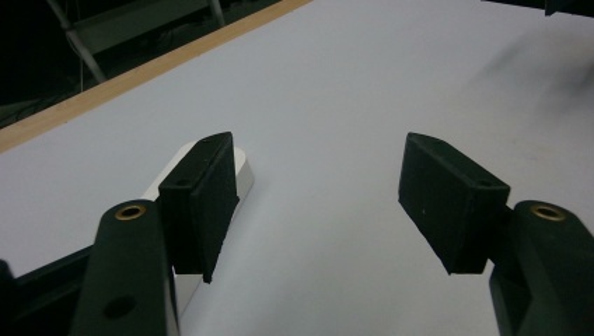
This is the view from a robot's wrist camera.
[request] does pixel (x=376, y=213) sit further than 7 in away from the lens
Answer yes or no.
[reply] yes
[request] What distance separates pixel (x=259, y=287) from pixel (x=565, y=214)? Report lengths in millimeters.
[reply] It comes to 188 mm.
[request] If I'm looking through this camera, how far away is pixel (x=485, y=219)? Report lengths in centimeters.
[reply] I'd estimate 7.6 cm.
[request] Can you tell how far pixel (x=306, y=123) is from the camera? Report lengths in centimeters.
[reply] Depth: 33.8 cm.
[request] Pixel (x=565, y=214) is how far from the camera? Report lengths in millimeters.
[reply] Maybe 71 mm.
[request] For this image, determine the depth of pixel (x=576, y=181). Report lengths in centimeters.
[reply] Depth: 25.1 cm.
